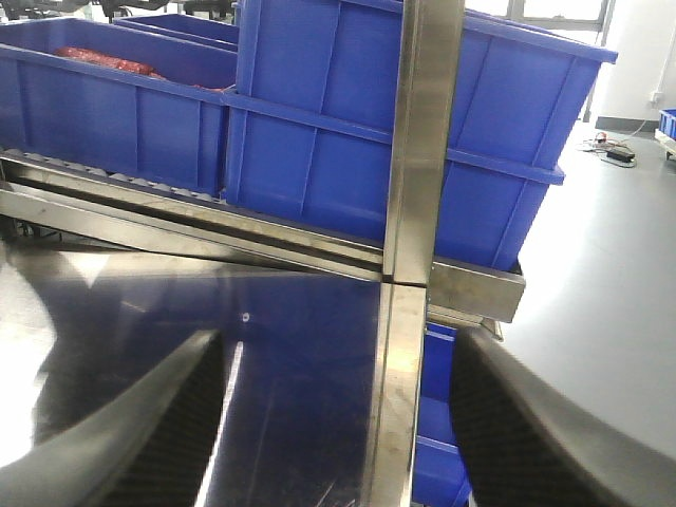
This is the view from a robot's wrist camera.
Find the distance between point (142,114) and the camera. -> 81.1 cm.
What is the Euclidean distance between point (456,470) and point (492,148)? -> 61.9 cm.
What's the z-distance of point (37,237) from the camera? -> 78.3 cm.
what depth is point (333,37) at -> 67.1 cm.
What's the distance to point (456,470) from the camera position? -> 97.8 cm.
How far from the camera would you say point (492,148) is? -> 70.2 cm.
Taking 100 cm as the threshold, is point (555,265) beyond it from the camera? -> Yes.
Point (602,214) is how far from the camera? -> 305.2 cm.
